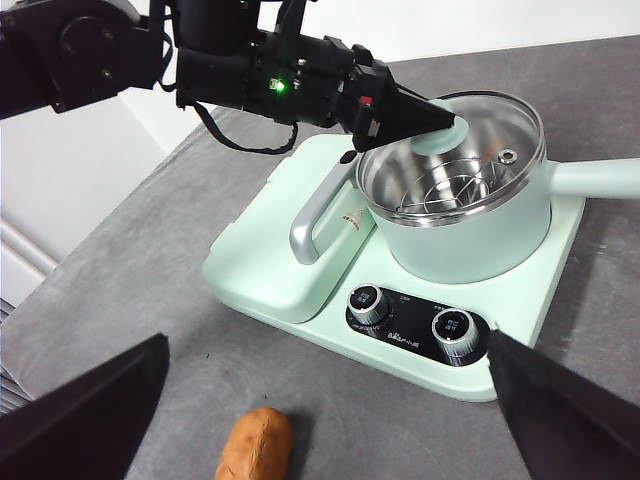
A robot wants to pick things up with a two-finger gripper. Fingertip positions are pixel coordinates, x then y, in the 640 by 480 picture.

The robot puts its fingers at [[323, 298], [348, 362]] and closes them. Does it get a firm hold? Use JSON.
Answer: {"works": false, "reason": "misses"}

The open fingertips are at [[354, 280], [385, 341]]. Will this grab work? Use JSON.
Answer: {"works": true}

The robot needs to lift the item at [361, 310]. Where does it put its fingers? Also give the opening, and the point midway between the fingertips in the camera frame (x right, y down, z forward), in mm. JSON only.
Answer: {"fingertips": [[344, 301], [398, 313]], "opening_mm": 59, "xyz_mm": [39, 64, 420]}

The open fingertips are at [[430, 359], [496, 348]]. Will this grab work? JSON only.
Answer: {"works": false, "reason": "slips"}

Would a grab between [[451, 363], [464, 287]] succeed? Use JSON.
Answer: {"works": false, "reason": "blocked"}

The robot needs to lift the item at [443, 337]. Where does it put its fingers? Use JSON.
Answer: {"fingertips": [[425, 348], [489, 323]]}

